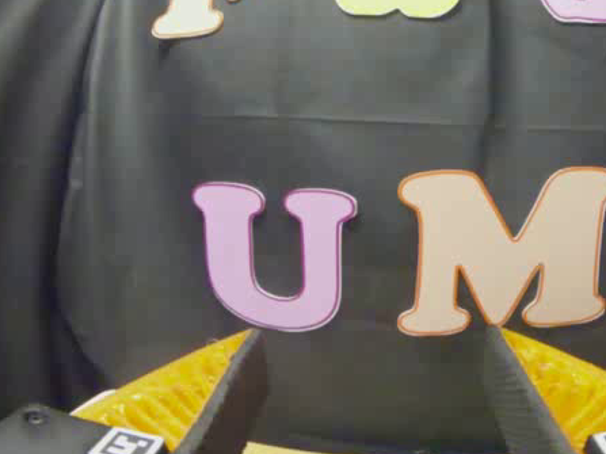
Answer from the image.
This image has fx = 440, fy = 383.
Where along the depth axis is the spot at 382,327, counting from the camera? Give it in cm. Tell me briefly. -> The depth of the spot at 382,327 is 73.3 cm.
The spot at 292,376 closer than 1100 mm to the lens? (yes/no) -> Yes.
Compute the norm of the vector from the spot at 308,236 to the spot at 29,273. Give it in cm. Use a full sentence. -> The 3D distance between the spot at 308,236 and the spot at 29,273 comes to 60.6 cm.
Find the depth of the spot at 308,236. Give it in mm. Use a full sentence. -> The camera is separated from the spot at 308,236 by 752 mm.
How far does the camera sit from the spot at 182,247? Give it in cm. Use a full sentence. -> The camera sees the spot at 182,247 at a depth of 83.2 cm.
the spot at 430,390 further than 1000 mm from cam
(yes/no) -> No.
